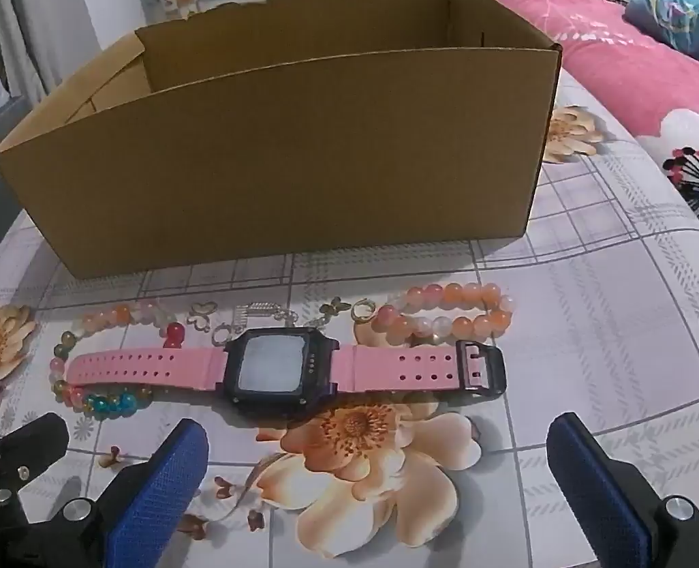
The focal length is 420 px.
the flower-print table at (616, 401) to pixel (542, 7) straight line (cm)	58
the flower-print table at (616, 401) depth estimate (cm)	15
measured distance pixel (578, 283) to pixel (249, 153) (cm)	17
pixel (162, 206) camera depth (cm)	21
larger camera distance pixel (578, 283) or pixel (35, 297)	pixel (35, 297)
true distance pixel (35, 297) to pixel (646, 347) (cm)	39
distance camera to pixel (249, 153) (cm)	18
